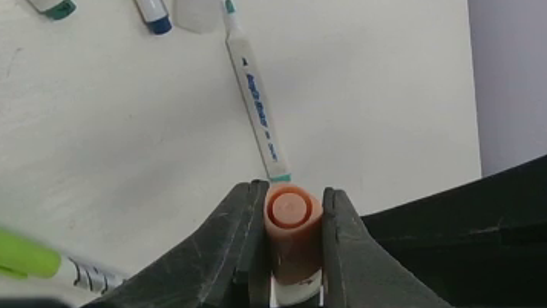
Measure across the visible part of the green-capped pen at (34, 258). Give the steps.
Actual size ≈ 1.3 cm
Edge pixels: (29, 277), (39, 241)
Size in pixels = √((39 − 29)² + (277 − 241)²) = 37 px
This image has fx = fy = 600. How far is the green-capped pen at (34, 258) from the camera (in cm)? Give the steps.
Depth = focal length × actual size ÷ size in pixels = 600 × 1.3 ÷ 37 = 21.1 cm
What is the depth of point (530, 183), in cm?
15.1
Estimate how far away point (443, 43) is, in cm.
60.6
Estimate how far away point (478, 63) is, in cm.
73.7
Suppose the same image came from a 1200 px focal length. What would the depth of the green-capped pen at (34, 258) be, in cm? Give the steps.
Depth = focal length × actual size ÷ size in pixels = 1200 × 1.3 ÷ 37 = 42.2 cm
